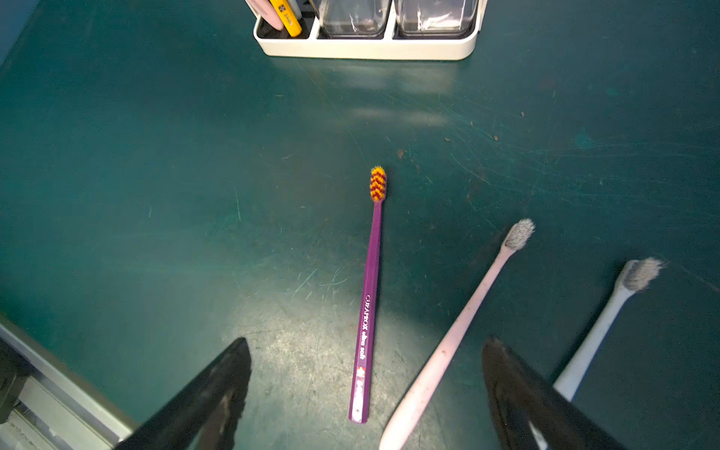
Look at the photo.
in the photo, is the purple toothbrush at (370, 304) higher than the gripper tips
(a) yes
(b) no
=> (a) yes
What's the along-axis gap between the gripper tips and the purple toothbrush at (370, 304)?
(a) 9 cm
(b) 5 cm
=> (a) 9 cm
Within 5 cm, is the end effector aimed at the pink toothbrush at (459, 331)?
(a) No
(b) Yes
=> (a) No
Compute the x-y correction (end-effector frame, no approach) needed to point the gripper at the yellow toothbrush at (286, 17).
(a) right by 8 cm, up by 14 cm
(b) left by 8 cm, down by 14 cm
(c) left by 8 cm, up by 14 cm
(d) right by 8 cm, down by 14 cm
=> (c) left by 8 cm, up by 14 cm
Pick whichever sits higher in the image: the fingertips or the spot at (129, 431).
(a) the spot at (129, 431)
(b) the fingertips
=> (b) the fingertips
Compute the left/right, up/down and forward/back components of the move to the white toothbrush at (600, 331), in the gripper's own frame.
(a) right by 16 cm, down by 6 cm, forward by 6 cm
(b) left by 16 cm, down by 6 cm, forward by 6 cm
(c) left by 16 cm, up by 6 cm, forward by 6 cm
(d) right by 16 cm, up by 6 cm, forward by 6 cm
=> (a) right by 16 cm, down by 6 cm, forward by 6 cm
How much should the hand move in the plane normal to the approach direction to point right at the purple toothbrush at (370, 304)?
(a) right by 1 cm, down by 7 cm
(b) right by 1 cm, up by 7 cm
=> (a) right by 1 cm, down by 7 cm
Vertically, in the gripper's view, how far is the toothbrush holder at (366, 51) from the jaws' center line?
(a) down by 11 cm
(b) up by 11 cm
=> (b) up by 11 cm
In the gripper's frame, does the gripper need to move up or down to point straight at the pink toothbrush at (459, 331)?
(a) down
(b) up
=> (a) down
